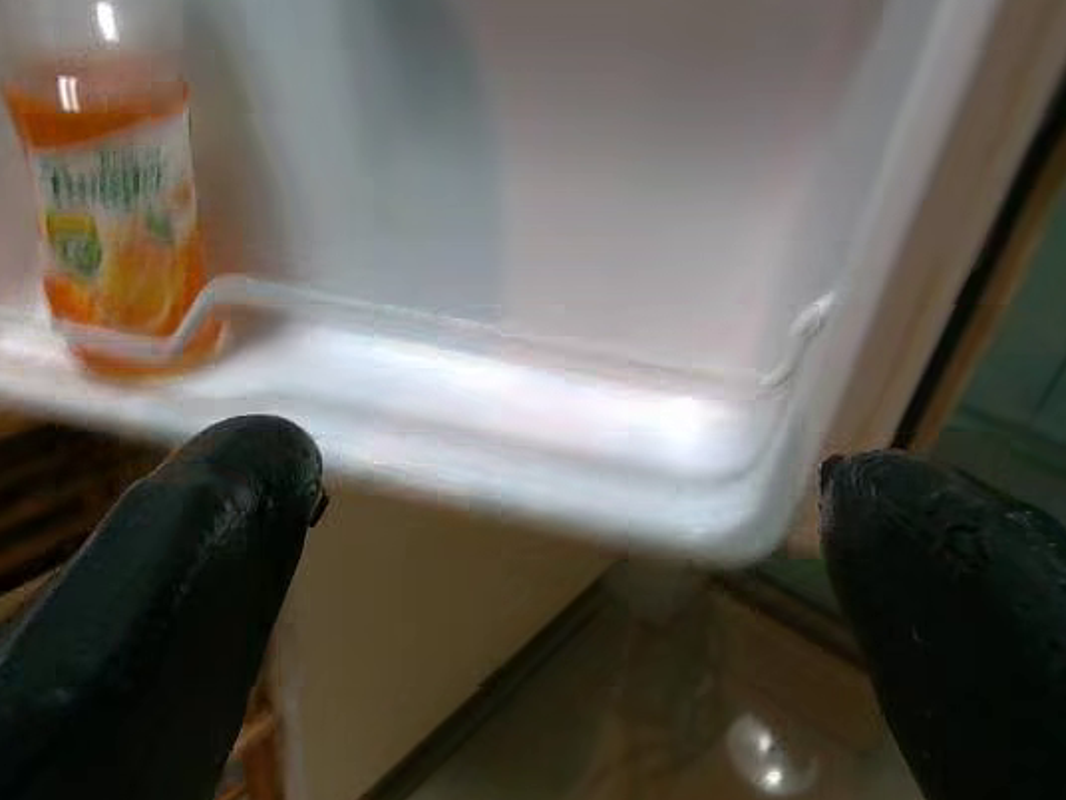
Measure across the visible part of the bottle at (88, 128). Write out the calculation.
Actual span ≈ 4.6 cm
Edge pixels: (18, 135), (188, 119)
Span in pixels = √((188 - 18)² + (135 - 119)²) = 171 px
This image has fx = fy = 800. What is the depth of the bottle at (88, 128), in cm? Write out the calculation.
Distance from the camera = focal length · actual span / span in pixels = 800 · 4.6 / 171 = 21.5 cm
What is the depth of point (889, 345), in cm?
19.2
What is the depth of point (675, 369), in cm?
24.6
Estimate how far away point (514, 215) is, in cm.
25.4
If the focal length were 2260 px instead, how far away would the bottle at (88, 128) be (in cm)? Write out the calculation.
Distance from the camera = focal length · actual span / span in pixels = 2260 · 4.6 / 171 = 60.8 cm
